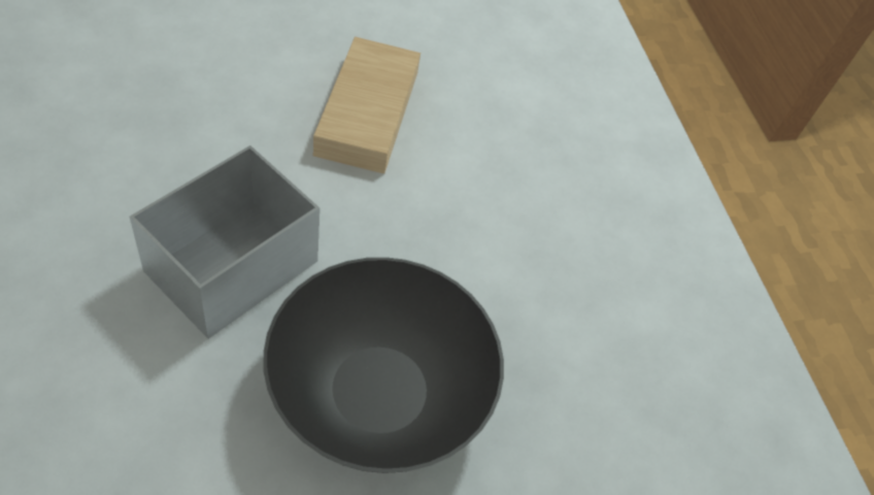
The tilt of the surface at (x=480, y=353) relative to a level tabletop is 61°.
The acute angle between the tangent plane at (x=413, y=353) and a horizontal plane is 13°.
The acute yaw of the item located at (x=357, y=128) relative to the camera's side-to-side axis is 78°.
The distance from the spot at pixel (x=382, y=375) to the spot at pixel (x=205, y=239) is 8 inches.
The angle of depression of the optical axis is 53°.
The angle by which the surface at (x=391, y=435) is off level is 12°.
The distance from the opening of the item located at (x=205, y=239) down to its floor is 3 inches.
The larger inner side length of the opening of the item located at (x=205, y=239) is 5 inches.
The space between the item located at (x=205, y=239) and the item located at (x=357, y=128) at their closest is 3 inches.
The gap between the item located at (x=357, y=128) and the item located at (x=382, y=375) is 6 inches.
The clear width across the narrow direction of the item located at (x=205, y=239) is 3 inches.
